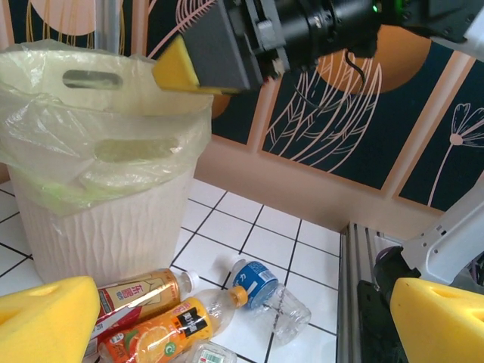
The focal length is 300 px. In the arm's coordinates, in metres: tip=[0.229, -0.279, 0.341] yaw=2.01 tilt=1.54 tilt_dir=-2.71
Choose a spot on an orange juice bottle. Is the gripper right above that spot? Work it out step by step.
Orange juice bottle: pixel (155, 340)
Where the gripper would land: below the image
Error right in the image ≈ -0.048 m
Error up in the image ≈ 0.153 m
Image right, in the arm's axes = (cos(yaw), sin(yaw)) = (cos(2.01), sin(2.01)) = (-0.425, 0.905)
Image up, in the arm's axes = (-sin(yaw), cos(yaw)) = (-0.905, -0.425)
Move = error right · image right + error up · image up = -0.048 · (-0.425, 0.905) + 0.153 · (-0.905, -0.425) = (-0.118, -0.108) m
New position = tip + move = (0.229, -0.279) + (-0.118, -0.108) = (0.111, -0.387) m
Length of the move = √((-0.118)² + (-0.108)²) = 0.160 m
Lined up (within 0.02 m)? 0.160 ≥ 0.02, so no
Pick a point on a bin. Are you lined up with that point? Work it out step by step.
Bin: pixel (101, 147)
Where the gripper would land: below the image
Error right in the image ≈ -0.129 m
Error up in the image ≈ 0.207 m
Image right, in the arm's axes = (cos(yaw), sin(yaw)) = (cos(2.01), sin(2.01)) = (-0.425, 0.905)
Image up, in the arm's axes = (-sin(yaw), cos(yaw)) = (-0.905, -0.425)
Move = error right · image right + error up · image up = -0.129 · (-0.425, 0.905) + 0.207 · (-0.905, -0.425) = (-0.133, -0.205) m
New position = tip + move = (0.229, -0.279) + (-0.133, -0.205) = (0.096, -0.484) m
Length of the move = √((-0.133)² + (-0.205)²) = 0.244 m
Lined up (within 0.02 m)? 0.244 ≥ 0.02, so no
